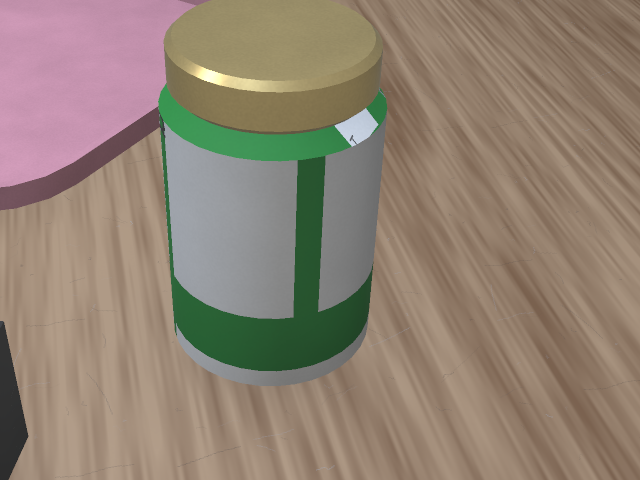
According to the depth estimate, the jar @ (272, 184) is 24.5cm from the camera.
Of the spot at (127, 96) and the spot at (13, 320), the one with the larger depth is the spot at (127, 96).
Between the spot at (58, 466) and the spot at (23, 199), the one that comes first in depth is the spot at (58, 466).
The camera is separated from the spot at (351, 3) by 53.2cm.
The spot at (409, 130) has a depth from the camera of 42.4cm.
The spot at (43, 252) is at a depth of 34.6cm.
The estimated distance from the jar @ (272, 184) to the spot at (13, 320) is 12.1cm.
